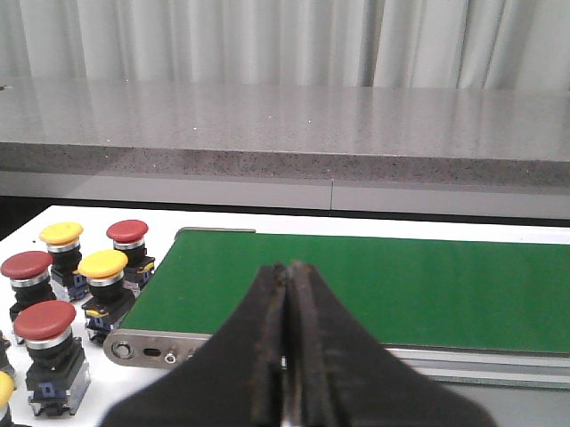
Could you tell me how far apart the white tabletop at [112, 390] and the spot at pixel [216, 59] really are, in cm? 86.7 cm.
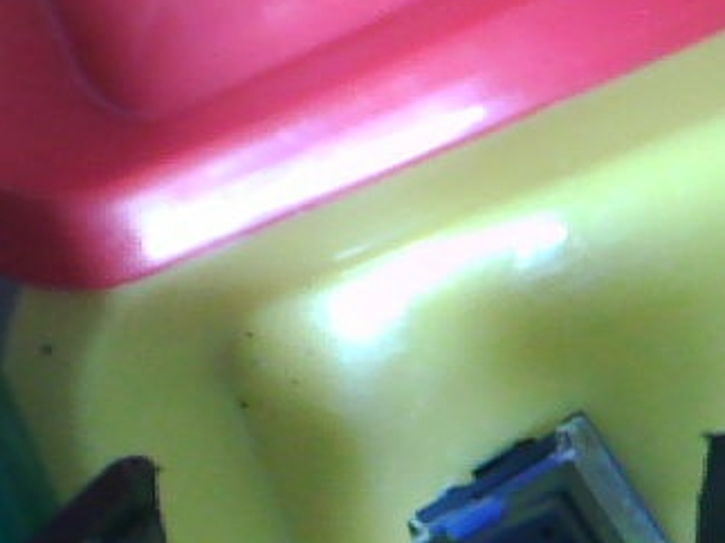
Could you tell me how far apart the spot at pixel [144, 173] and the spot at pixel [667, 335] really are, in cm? 8.2 cm.
